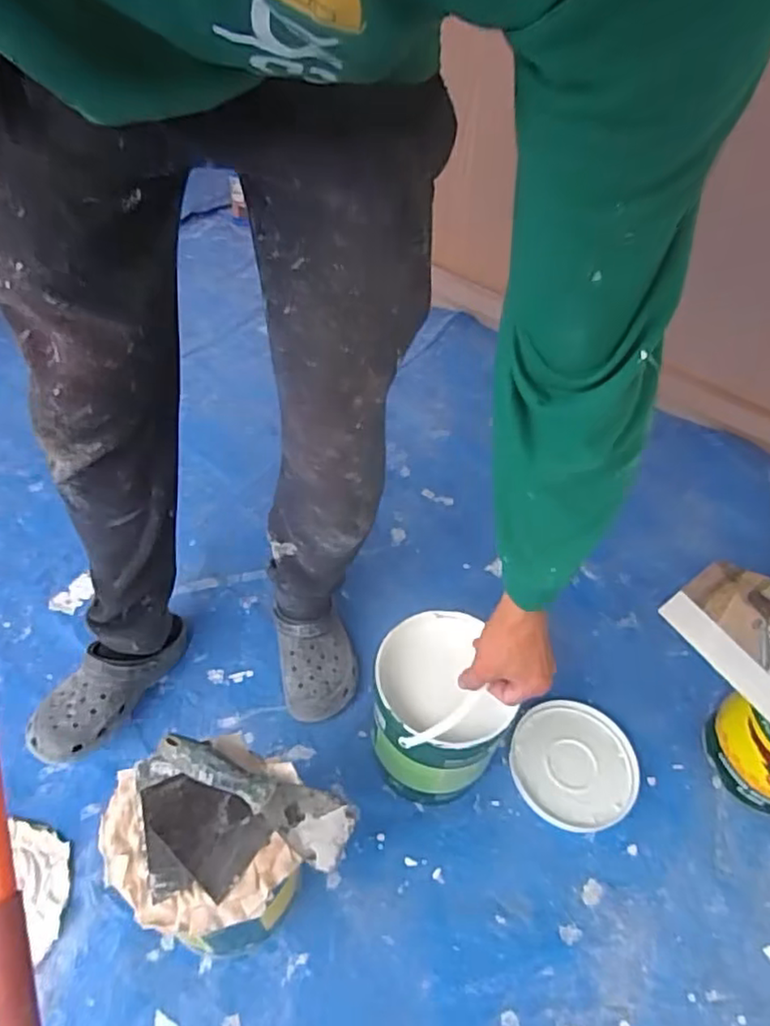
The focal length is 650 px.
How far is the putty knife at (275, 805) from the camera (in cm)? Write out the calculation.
Edge pixels: (169, 733), (341, 855)
True size across the view ≈ 20.7 cm
Apparent size = √((341 − 169)² + (855 − 733)²) = 211 px
Depth = focal length × true size ÷ apparent size = 650 × 20.7 ÷ 211 = 63.8 cm
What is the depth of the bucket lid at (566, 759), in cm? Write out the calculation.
Edge pixels: (574, 701), (574, 833)
True size across the view ≈ 18.2 cm
Apparent size = 833 − 701 = 132 px
Depth = focal length × true size ÷ apparent size = 650 × 18.2 ÷ 132 = 89.6 cm
